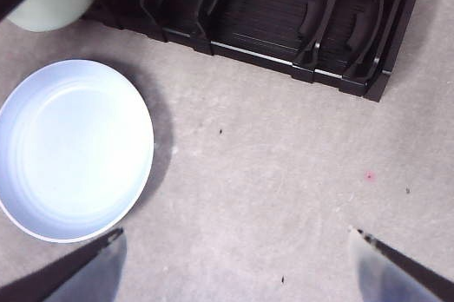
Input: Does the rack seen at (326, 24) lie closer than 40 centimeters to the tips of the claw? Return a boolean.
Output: True
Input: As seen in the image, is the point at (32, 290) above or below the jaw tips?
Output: Below
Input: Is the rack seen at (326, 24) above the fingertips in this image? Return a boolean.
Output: True
